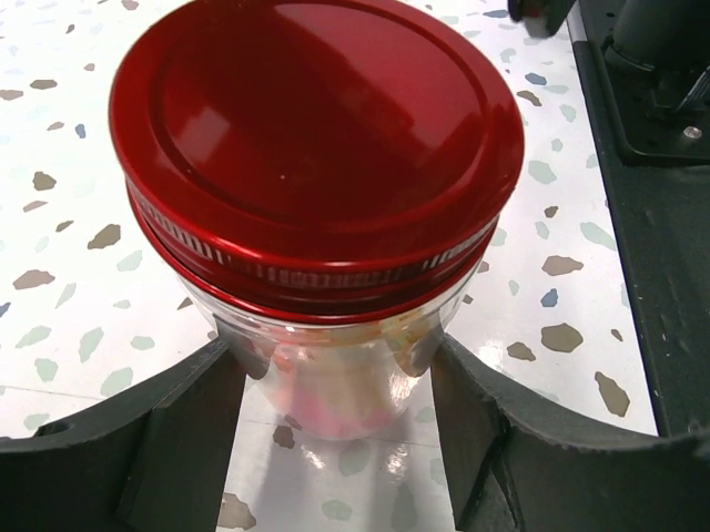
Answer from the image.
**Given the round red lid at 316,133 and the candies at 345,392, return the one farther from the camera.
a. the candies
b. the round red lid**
a. the candies

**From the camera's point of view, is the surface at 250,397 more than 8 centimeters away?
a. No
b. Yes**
b. Yes

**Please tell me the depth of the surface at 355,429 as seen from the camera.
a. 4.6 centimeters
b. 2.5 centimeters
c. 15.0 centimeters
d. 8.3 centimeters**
c. 15.0 centimeters

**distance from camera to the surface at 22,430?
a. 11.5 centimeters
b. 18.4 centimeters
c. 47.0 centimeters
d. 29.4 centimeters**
b. 18.4 centimeters

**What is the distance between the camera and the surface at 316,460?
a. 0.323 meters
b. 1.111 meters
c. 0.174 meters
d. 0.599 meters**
c. 0.174 meters

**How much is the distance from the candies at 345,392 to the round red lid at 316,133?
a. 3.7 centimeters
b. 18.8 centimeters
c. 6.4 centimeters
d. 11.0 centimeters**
c. 6.4 centimeters

